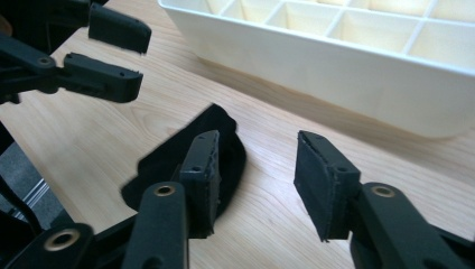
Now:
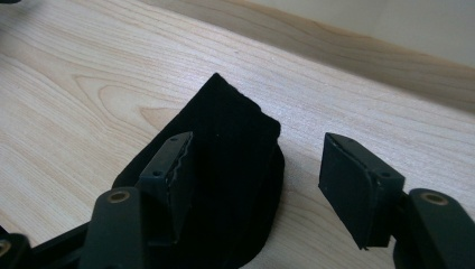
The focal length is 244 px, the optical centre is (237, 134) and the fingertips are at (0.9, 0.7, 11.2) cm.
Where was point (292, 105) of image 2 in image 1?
[260, 132]
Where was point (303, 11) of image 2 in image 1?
[273, 79]
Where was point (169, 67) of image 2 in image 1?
[190, 106]
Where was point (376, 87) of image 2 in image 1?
[313, 124]
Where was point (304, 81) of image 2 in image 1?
[269, 118]
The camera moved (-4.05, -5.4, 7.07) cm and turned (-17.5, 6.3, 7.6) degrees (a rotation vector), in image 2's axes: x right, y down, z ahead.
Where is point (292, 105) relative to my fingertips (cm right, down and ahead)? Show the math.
Match in image 1: (260, 132)
Lens distortion: small
Without the rotation = (260, 132) rotated by (17.5, -6.3, -7.6) degrees = (228, 54)
Shift in x = 228 - 292 = -64 px
Pixels from centre = 228 - 237 = -9 px
Depth = (focal length × move right - pixels from centre × move ahead) / shift = (244 × (-4.05) - (-9) × 7.07) / (-64) = (-988.2 - (-63.63)) / (-64) = -924.57 / (-64) = 14.4 cm
Right of the camera = (x - centre x) × depth / focal length = (292 - 237) × 14.4 / 244 = 3.2 cm
Down from the camera = (y - centre y) × depth / focal length = (105 - 134) × 14.4 / 244 = -1.7 cm
Offset = (right, down, depth) - fingertips = (3.2, -1.7, 14.4) - (0.9, 0.7, 11.2) = (2.3, -2.4, 3.2) cm
Is that point where the fingertips would close? no
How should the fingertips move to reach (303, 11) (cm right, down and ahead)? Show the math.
Match in image 1: (273, 79)
Lens distortion: small
Without the rotation = (273, 79) rotated by (17.5, -6.3, -7.6) degrees = (235, -10)
Shift in x = 235 - 303 = -68 px
Pixels from centre = 235 - 237 = -2 px
Depth = (focal length × move right - pixels from centre × move ahead) / shift = (244 × (-4.05) - (-2) × 7.07) / (-68) = (-988.2 - (-14.14)) / (-68) = -974.06 / (-68) = 14.3 cm
Right of the camera = (x - centre x) × depth / focal length = (303 - 237) × 14.3 / 244 = 3.9 cm
Down from the camera = (y - centre y) × depth / focal length = (11 - 134) × 14.3 / 244 = -7.2 cm
Offset = (right, down, depth) - fingertips = (3.9, -7.2, 14.3) - (0.9, 0.7, 11.2) = (3.0, -7.9, 3.1) cm
Is that point where the fingertips would close? no
